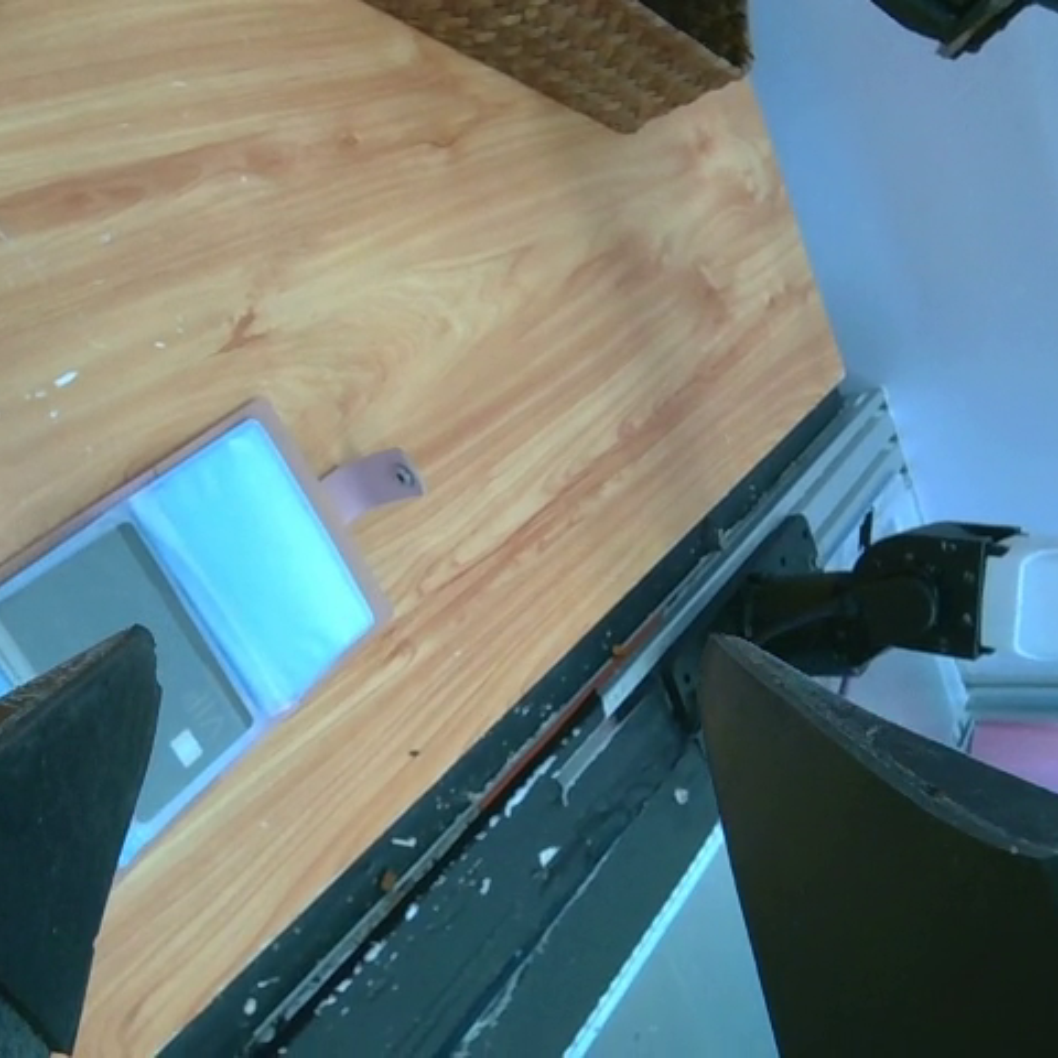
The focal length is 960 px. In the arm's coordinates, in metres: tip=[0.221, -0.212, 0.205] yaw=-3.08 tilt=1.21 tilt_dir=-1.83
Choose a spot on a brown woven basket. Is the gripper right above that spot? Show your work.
Brown woven basket: at (622, 56)
Spot straight below the gripper: (11, 685)
Gap right in the picture ≈ 0.245 m
Gap up in the picture ≈ 0.321 m
Picture right, in the arm's axes = (cos(yaw), sin(yaw)) = (cos(-3.08), sin(-3.08)) = (-0.998, -0.062)
Picture up, in the arm's axes = (-sin(yaw), cos(yaw)) = (0.062, -0.998)
Move = gap right · picture right + gap up · picture up = 0.245 · (-0.998, -0.062) + 0.321 · (0.062, -0.998) = (-0.225, -0.336) m
Goal = tip + move = (0.221, -0.212) + (-0.225, -0.336) = (-0.004, -0.548) m
Distance to move = √((-0.225)² + (-0.336)²) = 0.404 m
Lined up (within 0.02 m)? 0.404 ≥ 0.02, so no
